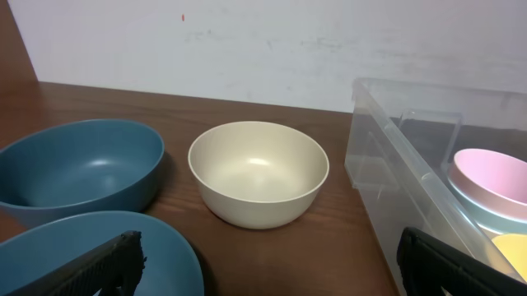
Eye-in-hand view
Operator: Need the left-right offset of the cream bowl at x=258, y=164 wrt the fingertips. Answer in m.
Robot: left 0.010
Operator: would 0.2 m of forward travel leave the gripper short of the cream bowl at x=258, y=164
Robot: Yes
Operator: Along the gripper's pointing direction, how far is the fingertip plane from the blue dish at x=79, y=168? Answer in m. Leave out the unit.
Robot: 0.237
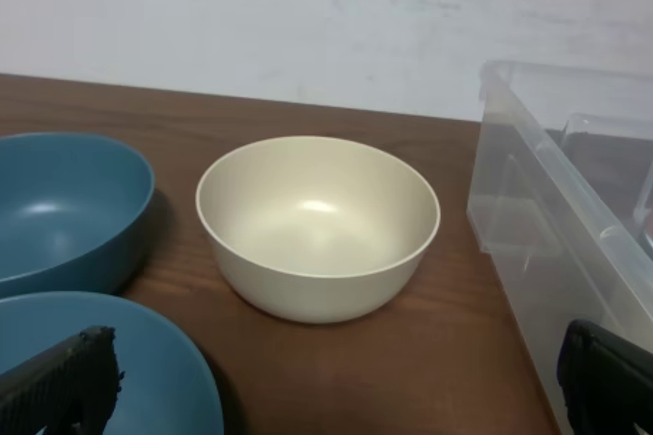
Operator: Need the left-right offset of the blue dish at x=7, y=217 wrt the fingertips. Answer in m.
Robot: left 0.251
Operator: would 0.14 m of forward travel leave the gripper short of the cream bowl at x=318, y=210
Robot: Yes
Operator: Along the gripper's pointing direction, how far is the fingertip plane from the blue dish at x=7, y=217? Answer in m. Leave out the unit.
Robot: 0.238
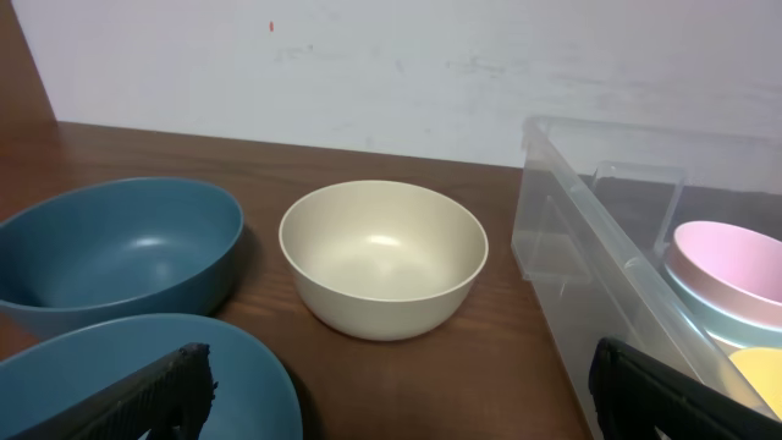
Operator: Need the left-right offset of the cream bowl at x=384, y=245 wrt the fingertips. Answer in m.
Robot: left 0.010
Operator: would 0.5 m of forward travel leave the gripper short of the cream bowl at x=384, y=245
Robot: No
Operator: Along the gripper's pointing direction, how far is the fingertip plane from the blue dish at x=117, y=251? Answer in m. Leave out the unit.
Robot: 0.237
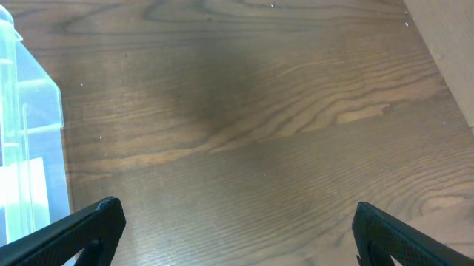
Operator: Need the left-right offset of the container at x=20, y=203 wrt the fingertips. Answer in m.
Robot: left 0.171
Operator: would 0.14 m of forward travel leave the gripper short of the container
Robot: No
